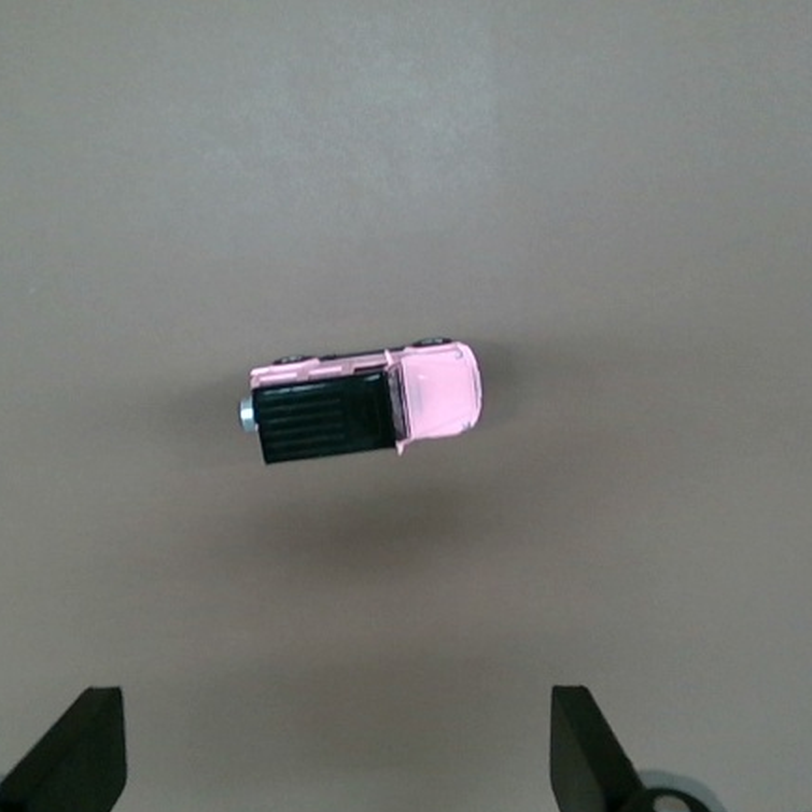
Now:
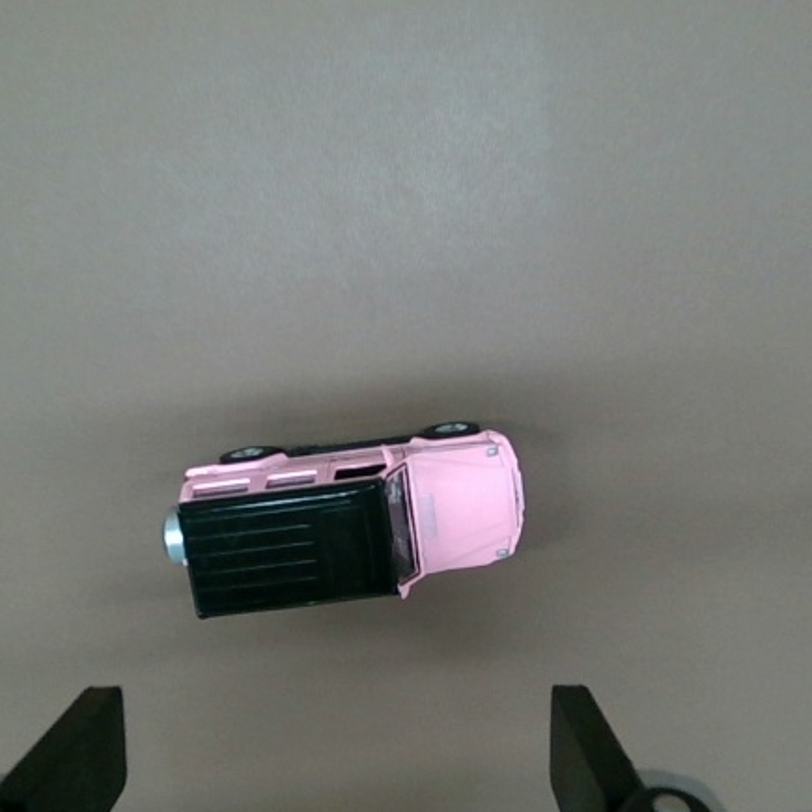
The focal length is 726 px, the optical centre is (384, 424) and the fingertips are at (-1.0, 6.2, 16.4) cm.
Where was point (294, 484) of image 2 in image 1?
[327, 376]
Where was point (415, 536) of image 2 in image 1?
[407, 412]
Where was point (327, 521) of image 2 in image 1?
[350, 399]
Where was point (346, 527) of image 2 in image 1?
[362, 403]
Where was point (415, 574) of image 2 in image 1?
[407, 437]
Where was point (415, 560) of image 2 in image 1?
[407, 428]
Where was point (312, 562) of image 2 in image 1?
[340, 426]
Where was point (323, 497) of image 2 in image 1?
[347, 383]
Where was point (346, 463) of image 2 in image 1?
[361, 363]
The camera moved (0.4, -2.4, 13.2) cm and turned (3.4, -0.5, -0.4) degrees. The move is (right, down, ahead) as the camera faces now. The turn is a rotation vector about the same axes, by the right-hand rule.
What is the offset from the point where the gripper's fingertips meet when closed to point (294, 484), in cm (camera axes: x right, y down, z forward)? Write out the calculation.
Match in image 1: (327, 376)
Lens distortion: small
With the camera's turn undone = (327, 376) rotated by (-3.4, 0.5, 0.4) degrees = (334, 419)
Disparity in y = 419 − 484 = -65 px
Pixels from centre = 419 − 424 = -5 px
Depth = (focal length × move down − pixels from centre × move ahead) ÷ disparity = (726 × (-2.4) − (-5) × 13.2) ÷ (-65) = (-1742.4 − (-66)) ÷ (-65) = -1676.4 ÷ (-65) = 25.8 cm
Right of the camera = (x − centre x) × depth ÷ focal length = (294 − 384) × 25.8 ÷ 726 = -3.2 cm
Down from the camera = (y − centre y) × depth ÷ focal length = (484 − 424) × 25.8 ÷ 726 = 2.1 cm
Offset = (right, down, depth) − fingertips = (-3.2, 2.1, 25.8) − (-1.0, 6.2, 16.4) = (-2.2, -4.1, 9.4) cm
If I closed now, would that point be between the fingertips? no
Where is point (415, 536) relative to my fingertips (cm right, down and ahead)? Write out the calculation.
Match in image 1: (407, 412)
Lens distortion: small
With the camera's turn undone = (407, 412) rotated by (-3.4, 0.5, 0.4) degrees = (413, 455)
Disparity in y = 455 − 536 = -81 px
Pixels from centre = 455 − 424 = 31 px
Depth = (focal length × move down − pixels from centre × move ahead) ÷ disparity = (726 × (-2.4) − 31 × 13.2) ÷ (-81) = (-1742.4 − 409.2) ÷ (-81) = -2151.6 ÷ (-81) = 26.6 cm
Right of the camera = (x − centre x) × depth ÷ focal length = (415 − 384) × 26.6 ÷ 726 = 1.1 cm
Down from the camera = (y − centre y) × depth ÷ focal length = (536 − 424) × 26.6 ÷ 726 = 4.1 cm
Offset = (right, down, depth) − fingertips = (1.1, 4.1, 26.6) − (-1.0, 6.2, 16.4) = (2.1, -2.1, 10.2) cm
If I closed now, would that point be between the fingertips? no
